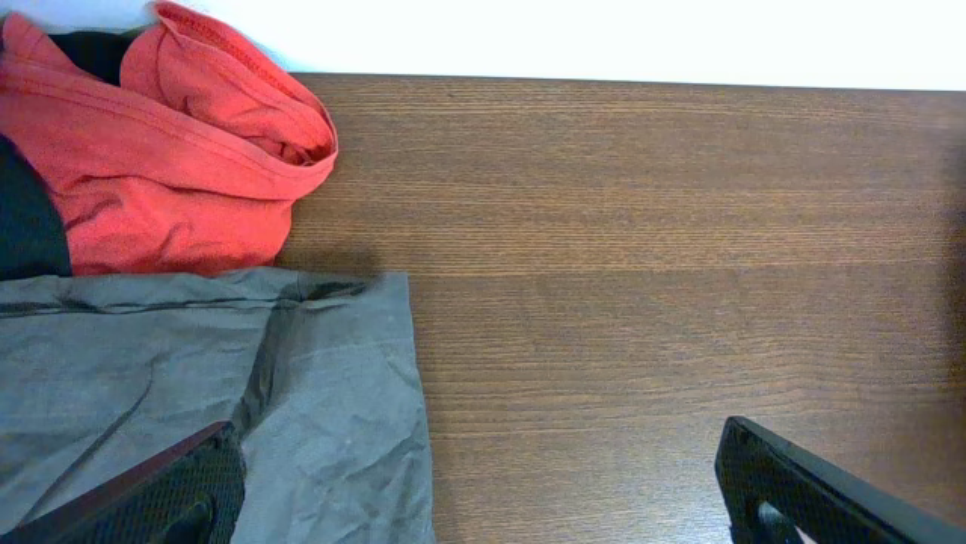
**Question:** Is the target, the red cloth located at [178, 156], left or right of where the fingers are?
[1] right
[2] left
**Answer:** 2

**Question:** State whether the grey garment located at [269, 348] appears left or right of the gripper.
[1] right
[2] left
**Answer:** 2

**Question:** Estimate the camera's range to the red cloth.
[1] 60.8 cm
[2] 28.9 cm
**Answer:** 2

**Question:** What advance is still needed to bring the fingertips level with the grey garment?
[1] 6.4 cm
[2] 4.1 cm
[3] 10.2 cm
[4] 16.1 cm
**Answer:** 4

